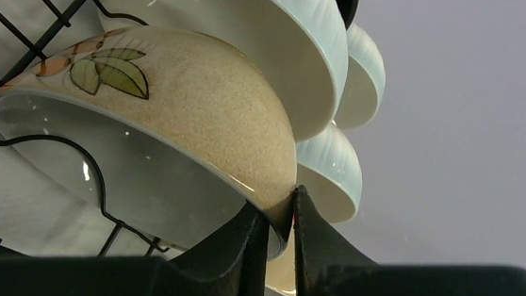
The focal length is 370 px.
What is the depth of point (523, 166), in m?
0.459
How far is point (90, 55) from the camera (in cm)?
10.9
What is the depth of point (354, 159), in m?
0.259
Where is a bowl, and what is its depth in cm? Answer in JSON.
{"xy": [182, 123], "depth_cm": 10.3}
